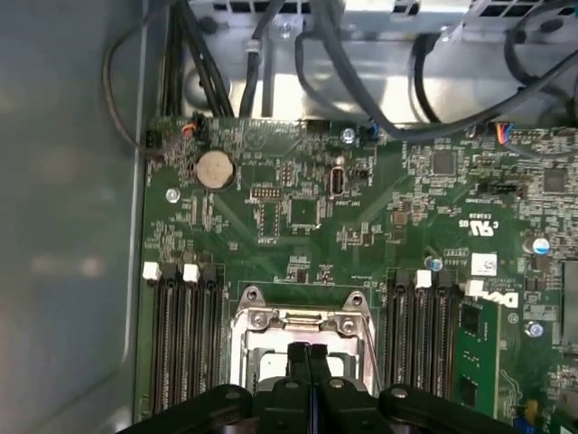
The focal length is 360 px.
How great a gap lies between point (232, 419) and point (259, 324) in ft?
0.279

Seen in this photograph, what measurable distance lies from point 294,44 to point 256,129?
0.196ft

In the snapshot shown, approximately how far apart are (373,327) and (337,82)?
5.49 inches

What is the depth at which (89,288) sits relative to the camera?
0.509ft

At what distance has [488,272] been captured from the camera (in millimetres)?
188

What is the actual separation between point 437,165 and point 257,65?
0.119 m

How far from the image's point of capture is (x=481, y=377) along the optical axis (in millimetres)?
161

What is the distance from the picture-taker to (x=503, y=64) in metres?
0.205

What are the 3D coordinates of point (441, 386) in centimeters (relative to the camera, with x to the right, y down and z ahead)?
(8.0, 8.6, 18.4)

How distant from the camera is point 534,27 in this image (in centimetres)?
20.4

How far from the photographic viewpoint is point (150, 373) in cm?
19.2

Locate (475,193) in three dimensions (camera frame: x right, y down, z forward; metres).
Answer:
(0.100, -0.014, 0.190)

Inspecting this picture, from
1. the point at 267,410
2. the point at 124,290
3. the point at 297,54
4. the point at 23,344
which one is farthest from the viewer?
the point at 297,54

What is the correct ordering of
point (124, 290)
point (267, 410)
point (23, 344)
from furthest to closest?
point (124, 290), point (23, 344), point (267, 410)

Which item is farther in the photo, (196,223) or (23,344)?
(196,223)

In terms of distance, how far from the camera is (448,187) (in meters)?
0.191

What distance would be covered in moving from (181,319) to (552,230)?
20.3cm

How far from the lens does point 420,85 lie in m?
0.199

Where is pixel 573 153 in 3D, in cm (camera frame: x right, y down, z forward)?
(15.2, -3.6, 18.8)

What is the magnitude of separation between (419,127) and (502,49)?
7.6cm

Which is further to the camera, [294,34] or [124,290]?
[294,34]

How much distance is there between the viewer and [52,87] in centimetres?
12.4

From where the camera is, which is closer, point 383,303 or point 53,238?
point 53,238
